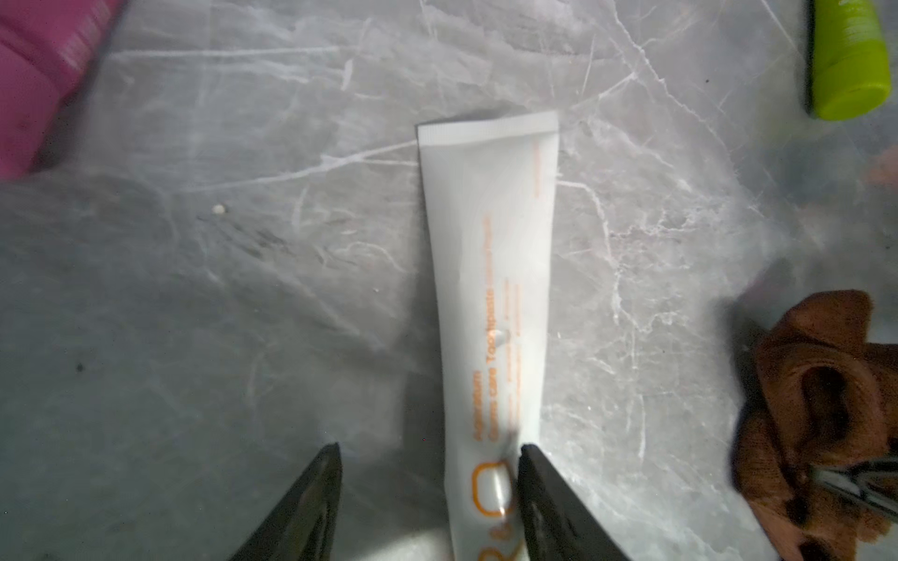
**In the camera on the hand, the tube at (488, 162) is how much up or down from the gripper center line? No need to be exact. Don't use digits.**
Seven centimetres up

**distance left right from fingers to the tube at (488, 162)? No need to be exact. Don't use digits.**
Two centimetres right

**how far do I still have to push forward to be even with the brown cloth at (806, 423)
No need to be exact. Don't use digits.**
Four centimetres

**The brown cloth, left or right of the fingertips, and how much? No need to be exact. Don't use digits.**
Seventeen centimetres right

